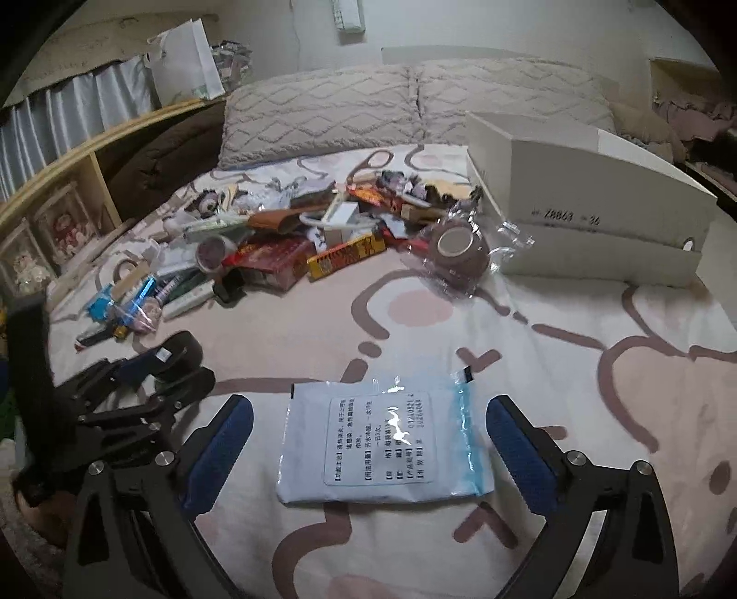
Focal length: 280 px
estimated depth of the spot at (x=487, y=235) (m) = 0.199
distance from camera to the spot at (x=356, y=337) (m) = 0.183
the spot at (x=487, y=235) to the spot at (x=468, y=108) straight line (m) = 0.699
